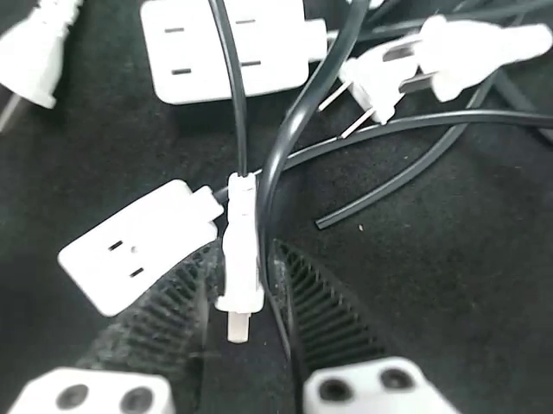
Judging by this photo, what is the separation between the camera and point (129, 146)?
0.469 feet

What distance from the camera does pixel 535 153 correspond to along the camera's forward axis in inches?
5.73

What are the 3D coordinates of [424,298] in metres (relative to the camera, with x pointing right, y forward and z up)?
(0.061, 0.157, -0.039)

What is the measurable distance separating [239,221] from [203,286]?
0.03 m

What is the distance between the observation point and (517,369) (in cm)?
16.5

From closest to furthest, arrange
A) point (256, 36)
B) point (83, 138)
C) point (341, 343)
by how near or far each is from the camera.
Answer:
1. point (341, 343)
2. point (256, 36)
3. point (83, 138)

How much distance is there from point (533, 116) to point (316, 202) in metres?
0.08

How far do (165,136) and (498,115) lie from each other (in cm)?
11.5

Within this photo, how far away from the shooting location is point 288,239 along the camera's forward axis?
151 mm

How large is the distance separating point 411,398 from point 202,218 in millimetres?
86

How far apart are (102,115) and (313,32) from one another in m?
0.08

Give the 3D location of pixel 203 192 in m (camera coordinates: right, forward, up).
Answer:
(-0.023, 0.135, 0.003)

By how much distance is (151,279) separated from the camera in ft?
0.44

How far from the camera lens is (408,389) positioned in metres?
0.07

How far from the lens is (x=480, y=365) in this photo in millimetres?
164

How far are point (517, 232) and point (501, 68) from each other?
0.06 m

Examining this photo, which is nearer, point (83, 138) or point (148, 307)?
point (148, 307)

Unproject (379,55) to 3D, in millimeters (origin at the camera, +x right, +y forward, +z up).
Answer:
(34, 124, 46)

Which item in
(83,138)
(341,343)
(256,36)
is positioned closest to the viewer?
(341,343)

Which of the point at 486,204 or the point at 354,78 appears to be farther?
the point at 486,204

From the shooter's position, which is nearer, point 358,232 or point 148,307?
point 148,307

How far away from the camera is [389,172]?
146 millimetres

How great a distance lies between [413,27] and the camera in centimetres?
12.6
